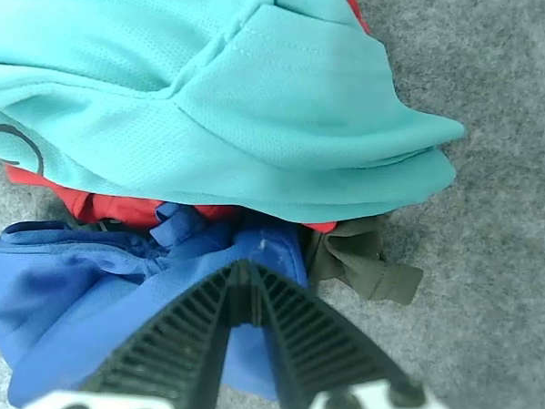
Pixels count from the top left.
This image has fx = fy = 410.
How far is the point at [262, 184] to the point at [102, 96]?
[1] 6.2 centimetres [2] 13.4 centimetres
1
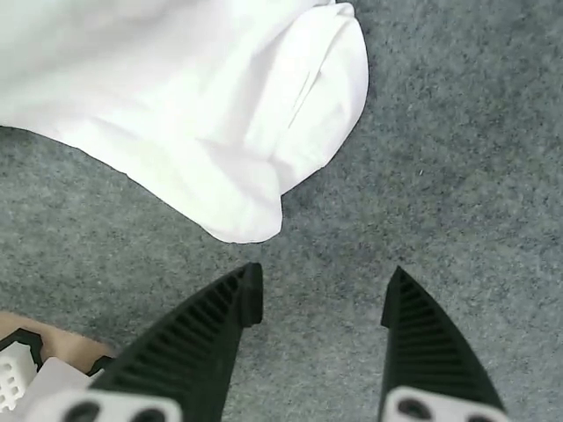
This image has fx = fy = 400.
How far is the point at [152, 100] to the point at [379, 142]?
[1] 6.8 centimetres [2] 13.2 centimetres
2
